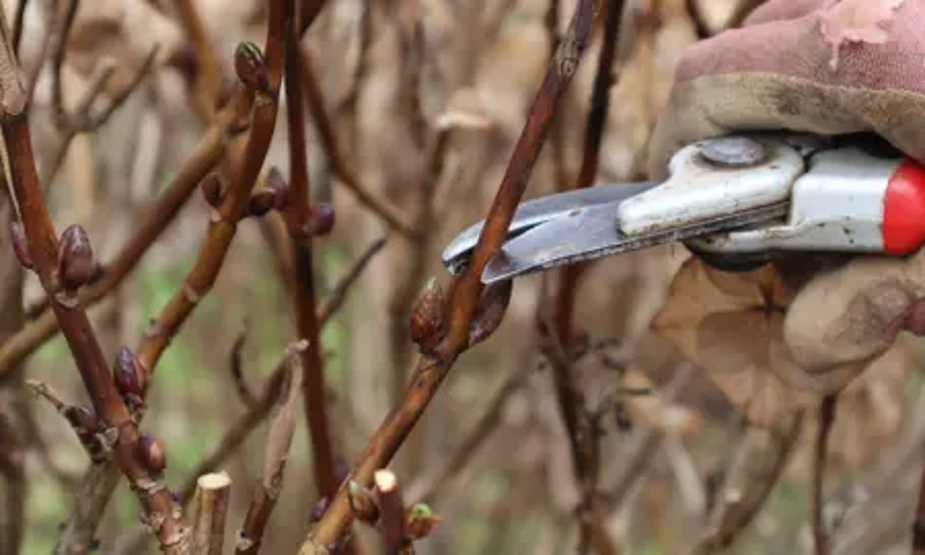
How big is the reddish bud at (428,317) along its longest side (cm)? 1.6 cm
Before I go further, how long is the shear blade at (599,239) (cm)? 7.3 cm
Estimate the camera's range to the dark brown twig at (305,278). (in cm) 51.1 cm
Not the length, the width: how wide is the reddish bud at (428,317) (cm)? 0.8 cm
